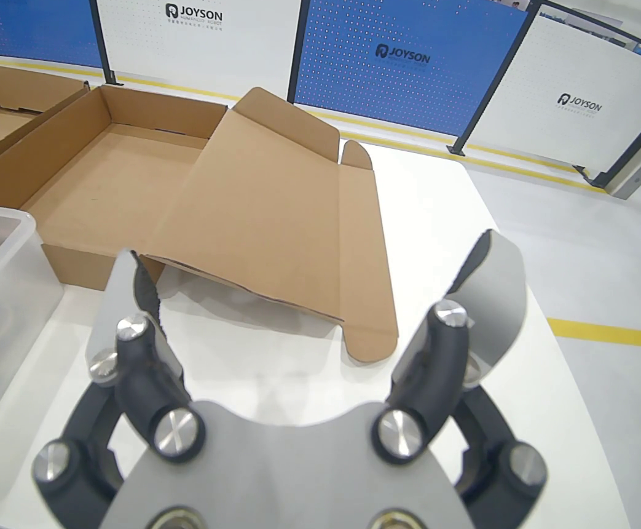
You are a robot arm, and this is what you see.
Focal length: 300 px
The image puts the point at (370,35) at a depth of 1.89 m.
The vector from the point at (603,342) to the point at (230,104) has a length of 2.76 m.
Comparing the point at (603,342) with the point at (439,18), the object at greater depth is the point at (439,18).
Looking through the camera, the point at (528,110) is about 2.22 m away.
